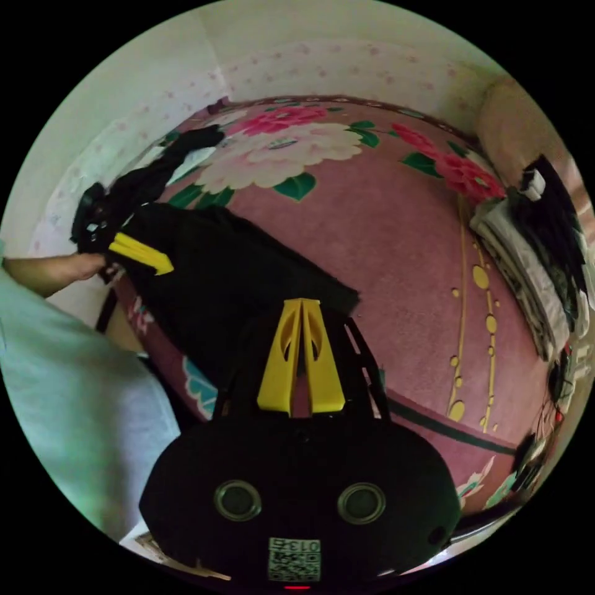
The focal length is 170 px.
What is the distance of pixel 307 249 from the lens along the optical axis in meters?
0.354

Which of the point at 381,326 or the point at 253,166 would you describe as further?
the point at 253,166

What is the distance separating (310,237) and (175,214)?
443mm

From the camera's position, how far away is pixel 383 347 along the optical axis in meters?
0.275

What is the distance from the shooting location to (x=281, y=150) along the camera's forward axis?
531 millimetres

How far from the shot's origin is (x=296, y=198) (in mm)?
412

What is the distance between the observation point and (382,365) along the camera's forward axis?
10.12 inches

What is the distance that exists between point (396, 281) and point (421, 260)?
9.2 centimetres

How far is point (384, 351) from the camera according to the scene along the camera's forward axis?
0.272 metres

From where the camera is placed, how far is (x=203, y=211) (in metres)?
0.398

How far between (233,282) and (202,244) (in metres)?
0.138

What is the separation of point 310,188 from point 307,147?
0.990ft

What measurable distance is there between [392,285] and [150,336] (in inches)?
23.07

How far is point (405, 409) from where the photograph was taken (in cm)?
23.3

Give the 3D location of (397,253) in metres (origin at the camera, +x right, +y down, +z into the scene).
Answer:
(0.216, -0.101, 0.328)

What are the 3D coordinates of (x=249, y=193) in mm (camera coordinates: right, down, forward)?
(-137, -318, 448)

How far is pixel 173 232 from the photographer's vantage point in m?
0.410

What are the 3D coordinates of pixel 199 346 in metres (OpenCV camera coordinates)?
(-0.192, 0.089, 0.313)

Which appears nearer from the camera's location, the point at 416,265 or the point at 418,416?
the point at 418,416

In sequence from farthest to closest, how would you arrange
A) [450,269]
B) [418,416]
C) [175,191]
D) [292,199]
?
[175,191]
[292,199]
[450,269]
[418,416]

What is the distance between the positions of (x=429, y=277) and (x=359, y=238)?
17.5 cm

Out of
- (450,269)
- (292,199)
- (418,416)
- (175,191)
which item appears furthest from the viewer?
(175,191)
